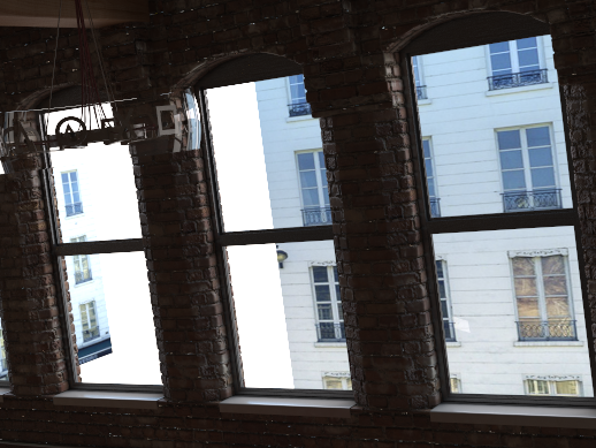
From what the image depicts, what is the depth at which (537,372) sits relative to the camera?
5559 mm

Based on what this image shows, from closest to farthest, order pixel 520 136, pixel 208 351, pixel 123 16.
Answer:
pixel 520 136
pixel 123 16
pixel 208 351

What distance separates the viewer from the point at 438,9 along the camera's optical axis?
5315 mm

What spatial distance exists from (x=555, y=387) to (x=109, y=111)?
122 inches

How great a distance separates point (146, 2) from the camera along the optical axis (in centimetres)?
631

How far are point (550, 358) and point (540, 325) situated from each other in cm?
19

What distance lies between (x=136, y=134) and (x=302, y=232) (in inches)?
107

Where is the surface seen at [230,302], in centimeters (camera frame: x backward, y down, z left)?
(-659, 50, 43)

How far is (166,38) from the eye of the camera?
6300 millimetres

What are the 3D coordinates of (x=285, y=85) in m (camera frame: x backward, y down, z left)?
(-6.16, -0.84, 0.07)

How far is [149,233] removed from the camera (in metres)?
6.64

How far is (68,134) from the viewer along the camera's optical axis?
11.6ft

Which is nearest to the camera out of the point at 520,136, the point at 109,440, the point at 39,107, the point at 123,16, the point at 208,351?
the point at 39,107

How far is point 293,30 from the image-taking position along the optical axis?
580cm

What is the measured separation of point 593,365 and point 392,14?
2145 mm

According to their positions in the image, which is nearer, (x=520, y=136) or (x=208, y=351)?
(x=520, y=136)

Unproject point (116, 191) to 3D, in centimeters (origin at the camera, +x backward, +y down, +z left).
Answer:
(-700, -22, 124)

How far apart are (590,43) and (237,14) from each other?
6.93 feet

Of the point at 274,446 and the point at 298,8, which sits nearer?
the point at 298,8

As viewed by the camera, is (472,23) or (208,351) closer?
(472,23)

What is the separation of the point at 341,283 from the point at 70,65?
236cm

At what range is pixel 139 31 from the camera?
6263mm

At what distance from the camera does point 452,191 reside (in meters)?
5.69
